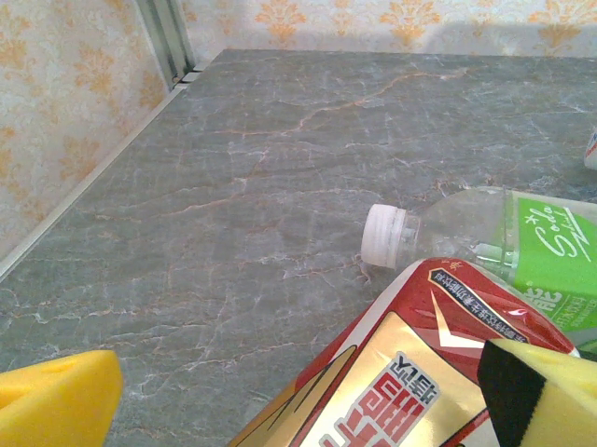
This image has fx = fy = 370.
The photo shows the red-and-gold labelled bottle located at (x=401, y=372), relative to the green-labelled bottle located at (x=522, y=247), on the left.
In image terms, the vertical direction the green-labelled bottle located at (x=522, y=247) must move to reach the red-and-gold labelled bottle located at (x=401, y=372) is down.
